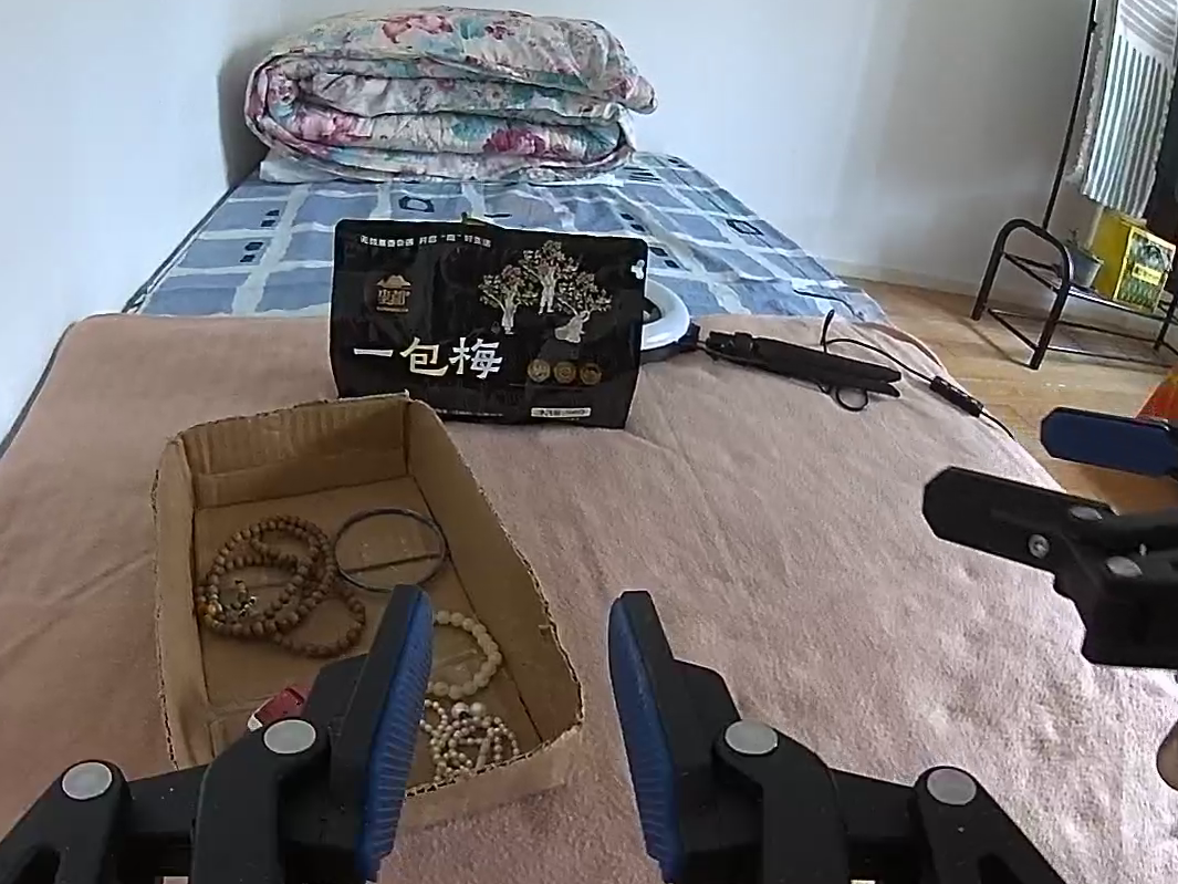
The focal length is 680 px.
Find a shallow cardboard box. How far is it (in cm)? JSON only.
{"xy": [320, 463], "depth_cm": 43.5}
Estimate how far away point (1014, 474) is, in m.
0.539
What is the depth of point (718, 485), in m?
0.494
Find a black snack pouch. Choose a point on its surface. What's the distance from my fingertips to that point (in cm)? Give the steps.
Where the fingertips would meet: at (514, 612), depth ≈ 13.1 cm
Black snack pouch: at (498, 323), depth ≈ 50.6 cm
Ahead = object depth − fingertip depth = 50.6 − 13.1 = 37.5 cm
Right of the fingertips ≈ -1.2 cm
Down from the fingertips ≈ -11.8 cm
Distance = √(ahead² + right² + down²) = √(37.5² + (-1.2)² + (-11.8)²) = 39.3 cm
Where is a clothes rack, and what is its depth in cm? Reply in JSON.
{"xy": [1051, 273], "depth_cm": 158.4}
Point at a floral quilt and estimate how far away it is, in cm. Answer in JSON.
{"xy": [460, 93], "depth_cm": 110.4}
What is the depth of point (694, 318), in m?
0.722
